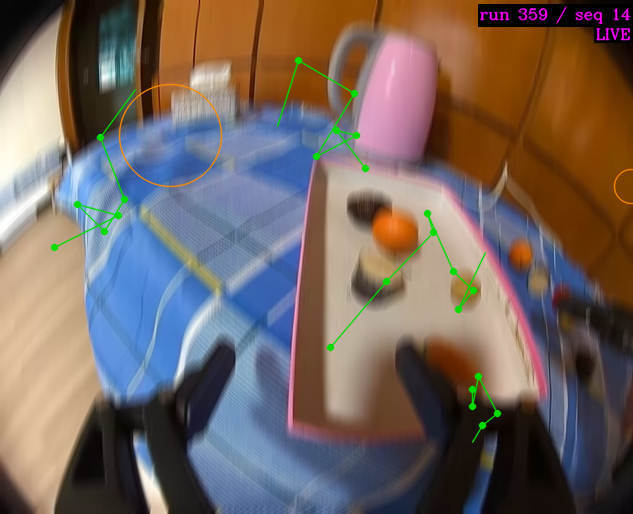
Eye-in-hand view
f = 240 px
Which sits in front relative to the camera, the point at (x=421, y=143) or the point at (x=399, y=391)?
point at (x=399, y=391)
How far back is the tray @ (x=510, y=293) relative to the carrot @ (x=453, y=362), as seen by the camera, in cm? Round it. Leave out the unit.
4
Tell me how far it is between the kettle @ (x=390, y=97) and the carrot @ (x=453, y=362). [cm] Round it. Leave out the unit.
36
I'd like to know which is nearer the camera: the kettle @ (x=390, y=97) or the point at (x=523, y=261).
point at (x=523, y=261)
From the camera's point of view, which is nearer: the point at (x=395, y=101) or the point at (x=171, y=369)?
point at (x=171, y=369)
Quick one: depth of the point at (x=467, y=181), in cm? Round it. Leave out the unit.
41
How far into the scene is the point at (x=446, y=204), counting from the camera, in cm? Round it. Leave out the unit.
28
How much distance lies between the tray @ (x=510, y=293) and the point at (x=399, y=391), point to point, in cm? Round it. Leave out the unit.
14
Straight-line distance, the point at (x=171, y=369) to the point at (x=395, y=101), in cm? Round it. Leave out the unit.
43
